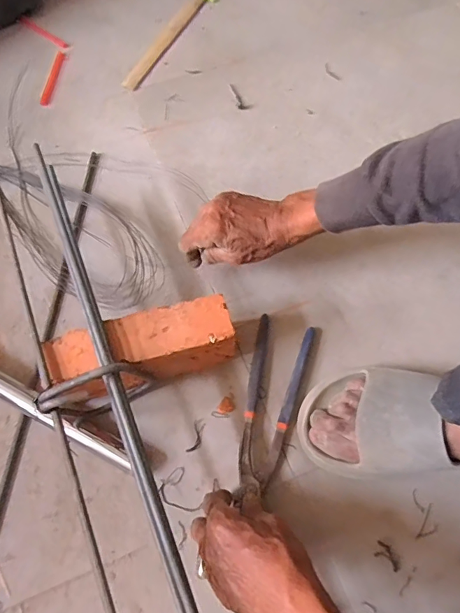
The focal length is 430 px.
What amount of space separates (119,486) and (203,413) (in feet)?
0.38

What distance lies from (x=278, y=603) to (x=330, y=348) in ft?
0.92

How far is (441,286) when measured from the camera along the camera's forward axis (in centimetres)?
55.8

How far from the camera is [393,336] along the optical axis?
0.53 metres

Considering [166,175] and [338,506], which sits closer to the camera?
[338,506]

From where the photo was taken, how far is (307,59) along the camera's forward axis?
27.05 inches

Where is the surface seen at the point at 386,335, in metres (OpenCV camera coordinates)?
(0.194, 0.035, 0.535)

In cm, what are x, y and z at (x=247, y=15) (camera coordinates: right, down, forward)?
(3.0, -49.3, 73.2)

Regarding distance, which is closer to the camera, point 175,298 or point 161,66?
point 175,298

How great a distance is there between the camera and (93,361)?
40.7 centimetres

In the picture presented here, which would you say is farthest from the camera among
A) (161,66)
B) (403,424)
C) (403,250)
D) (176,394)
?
(161,66)

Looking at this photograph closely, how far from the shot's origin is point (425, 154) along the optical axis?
35.3cm

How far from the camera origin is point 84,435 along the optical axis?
1.504 ft

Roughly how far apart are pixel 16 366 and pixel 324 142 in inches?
20.40

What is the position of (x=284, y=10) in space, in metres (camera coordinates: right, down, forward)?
(0.093, -0.502, 0.730)

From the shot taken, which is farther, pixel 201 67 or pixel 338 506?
pixel 201 67

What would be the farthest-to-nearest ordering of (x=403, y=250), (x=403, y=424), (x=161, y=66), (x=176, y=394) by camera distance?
(x=161, y=66)
(x=403, y=250)
(x=176, y=394)
(x=403, y=424)

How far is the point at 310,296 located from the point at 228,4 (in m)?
0.55

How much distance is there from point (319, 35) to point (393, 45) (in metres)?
0.12

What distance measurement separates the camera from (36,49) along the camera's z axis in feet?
2.22

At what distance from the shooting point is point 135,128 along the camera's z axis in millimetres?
643

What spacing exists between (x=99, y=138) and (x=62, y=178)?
90 millimetres

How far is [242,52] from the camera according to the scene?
70.1cm
